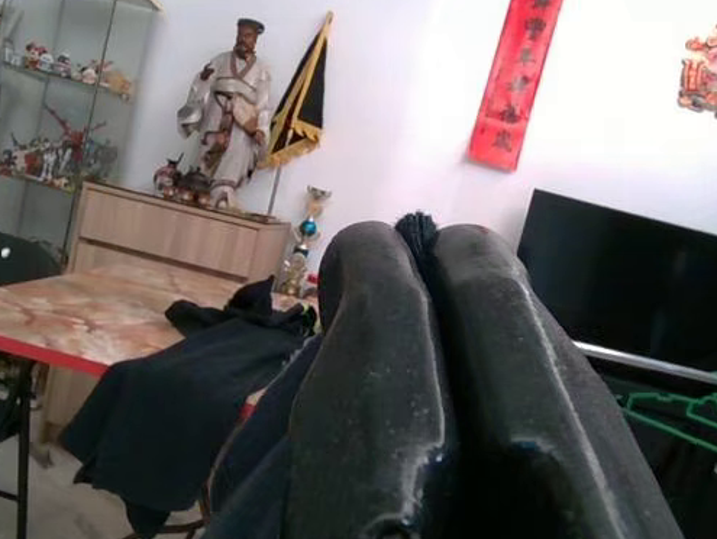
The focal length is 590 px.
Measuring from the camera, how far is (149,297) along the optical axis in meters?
1.22

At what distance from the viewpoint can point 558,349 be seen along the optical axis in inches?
2.58

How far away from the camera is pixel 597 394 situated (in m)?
0.06

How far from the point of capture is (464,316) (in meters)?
0.07

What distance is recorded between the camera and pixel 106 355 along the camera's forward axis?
32.17 inches

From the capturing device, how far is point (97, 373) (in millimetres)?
794

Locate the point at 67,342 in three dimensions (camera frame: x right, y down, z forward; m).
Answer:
(-0.430, 0.109, 0.829)

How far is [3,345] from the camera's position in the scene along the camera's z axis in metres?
0.80

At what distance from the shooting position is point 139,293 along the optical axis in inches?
47.87

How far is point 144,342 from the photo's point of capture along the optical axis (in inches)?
35.89
